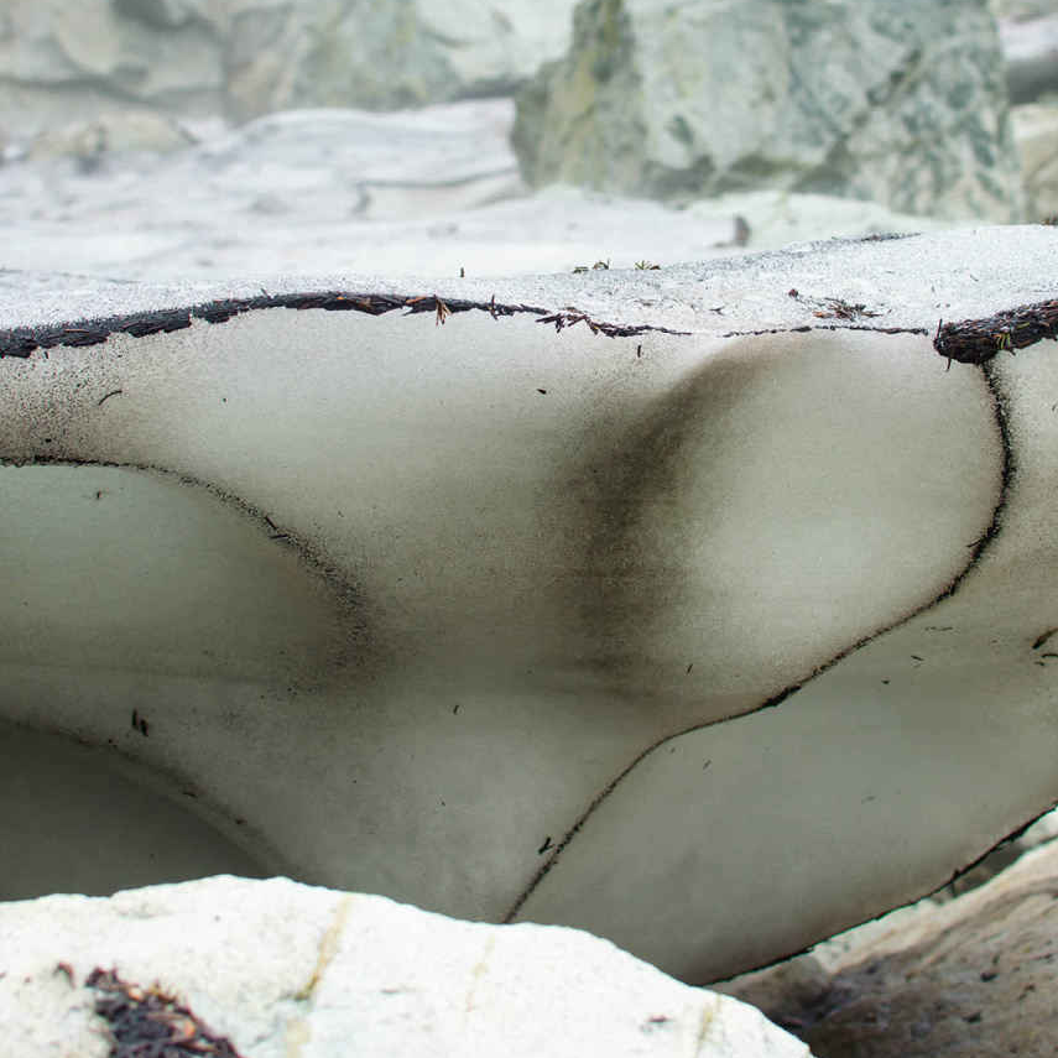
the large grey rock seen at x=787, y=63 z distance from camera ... 15 feet
